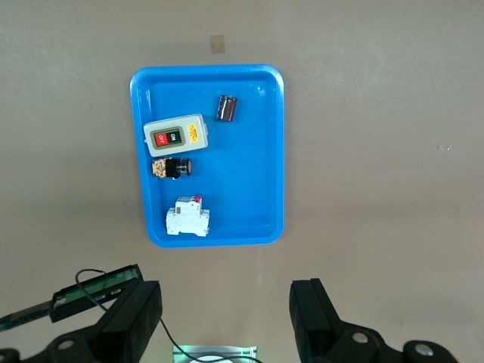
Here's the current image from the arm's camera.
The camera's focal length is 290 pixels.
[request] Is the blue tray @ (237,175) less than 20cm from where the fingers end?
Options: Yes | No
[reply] No
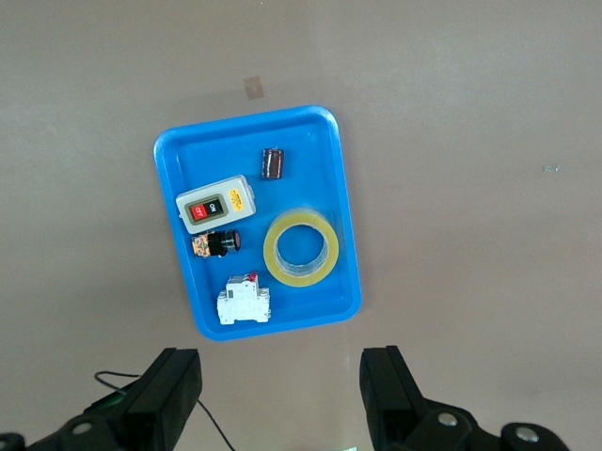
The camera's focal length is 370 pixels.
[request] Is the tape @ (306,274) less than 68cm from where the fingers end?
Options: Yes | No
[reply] Yes
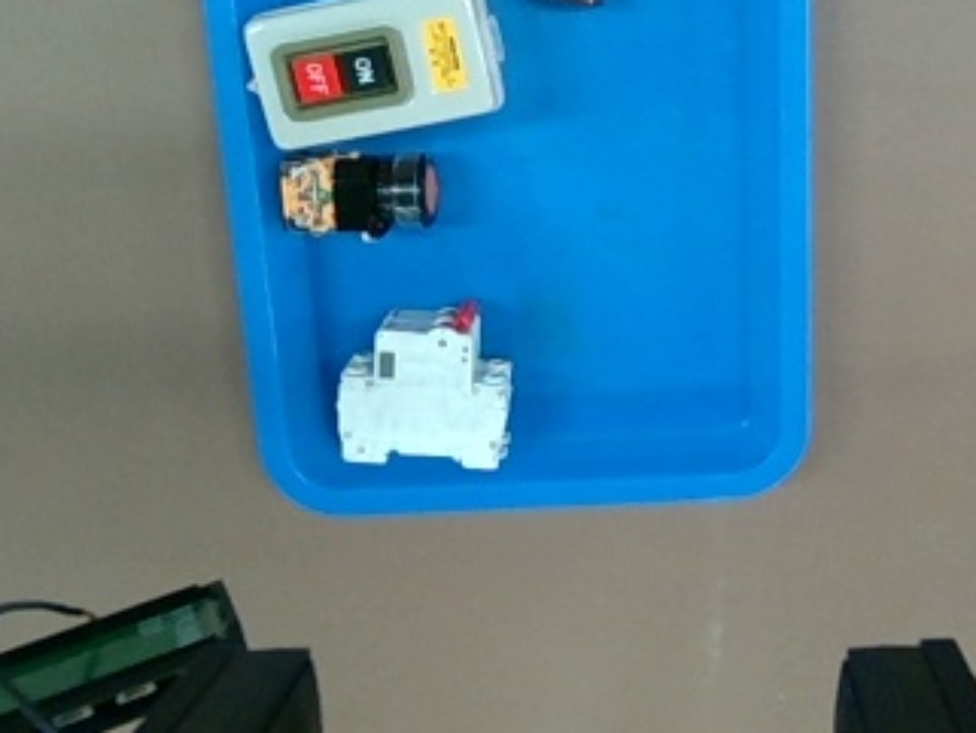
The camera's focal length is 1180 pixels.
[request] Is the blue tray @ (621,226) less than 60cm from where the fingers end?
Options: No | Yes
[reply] Yes
